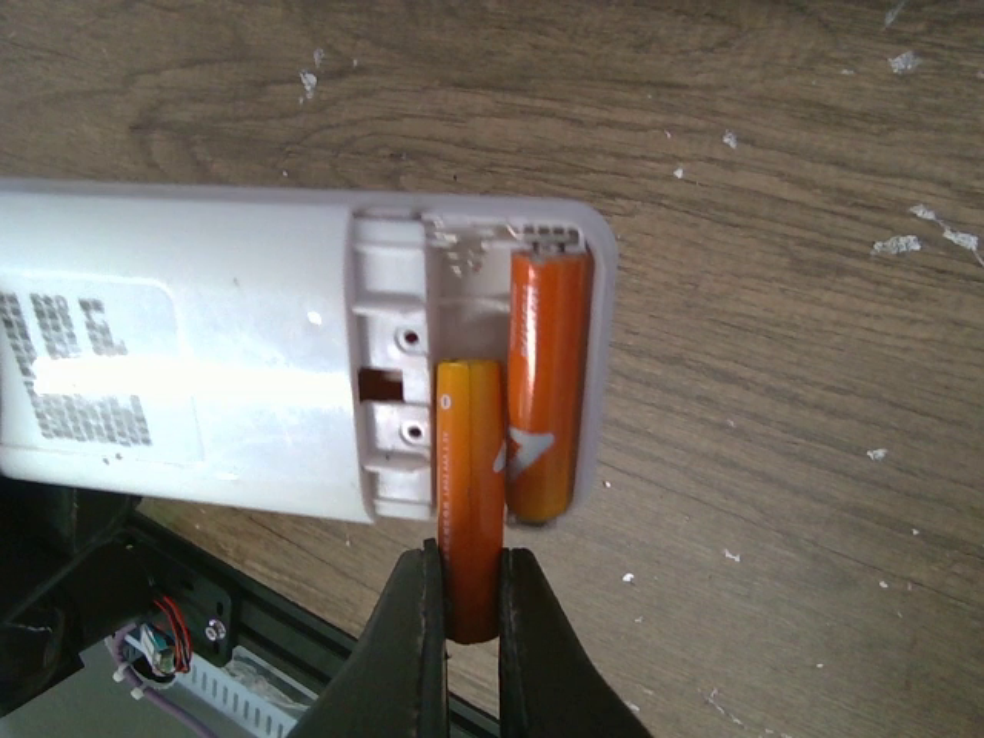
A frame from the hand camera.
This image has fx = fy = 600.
### Does the shiny silvery label at <77, 377> lie within pixel columns 0 to width / 2?
yes

### Relative to the remote control at <185, 369>, is steering to the right a move away from or toward it?
away from

### To hide the shiny silvery label at <77, 377>, which half of the photo should you cover, the left or right?
left

